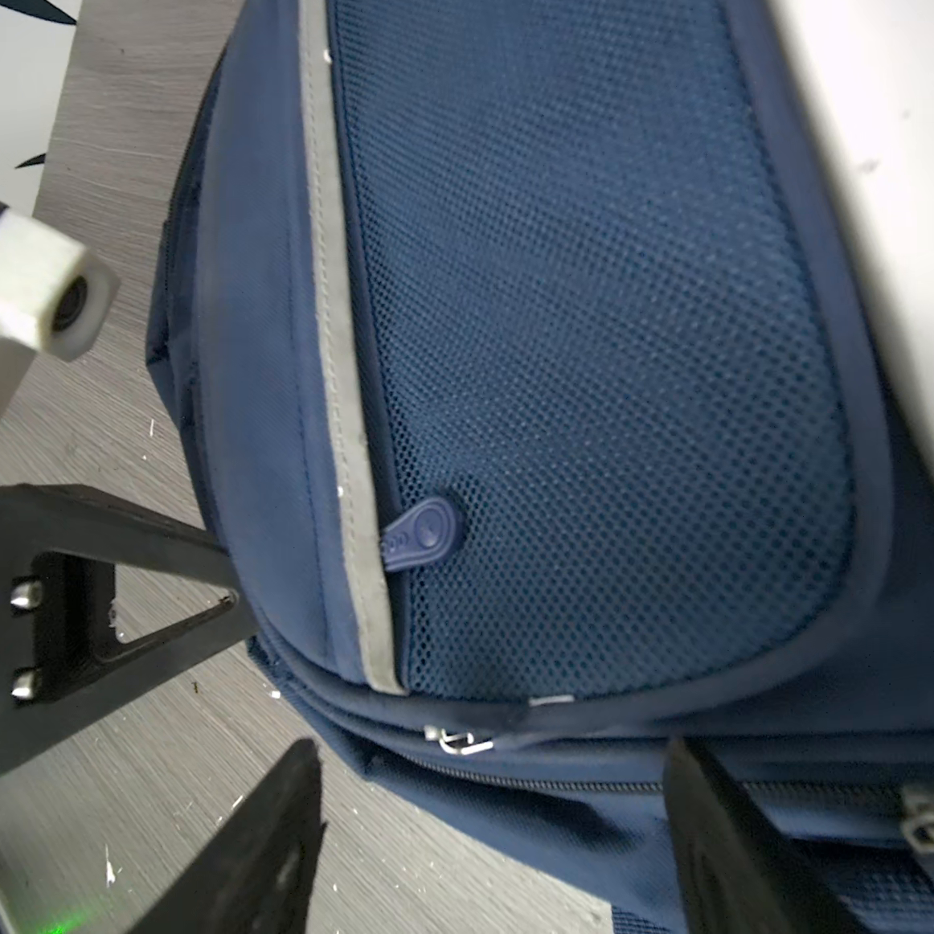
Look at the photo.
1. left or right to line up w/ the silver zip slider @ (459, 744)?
left
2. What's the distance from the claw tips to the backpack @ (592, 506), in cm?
4.4 cm
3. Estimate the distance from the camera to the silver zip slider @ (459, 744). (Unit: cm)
11.7 cm
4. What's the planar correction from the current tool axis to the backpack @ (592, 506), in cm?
right by 1.4 cm / up by 3.6 cm
